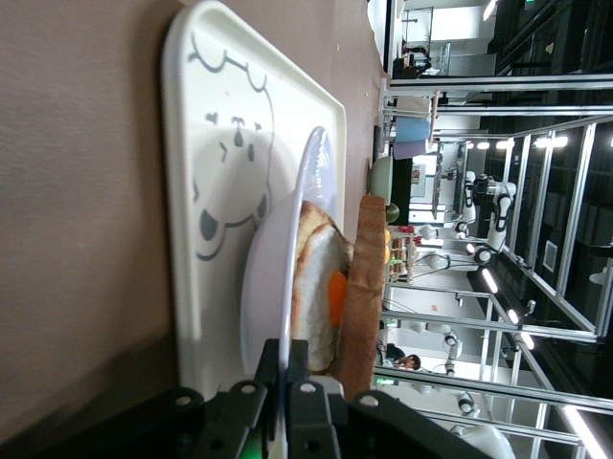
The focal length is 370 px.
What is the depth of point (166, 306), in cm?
15.2
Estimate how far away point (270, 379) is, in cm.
12.8
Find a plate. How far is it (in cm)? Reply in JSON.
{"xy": [271, 262], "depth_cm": 16.1}
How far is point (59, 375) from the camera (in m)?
0.105
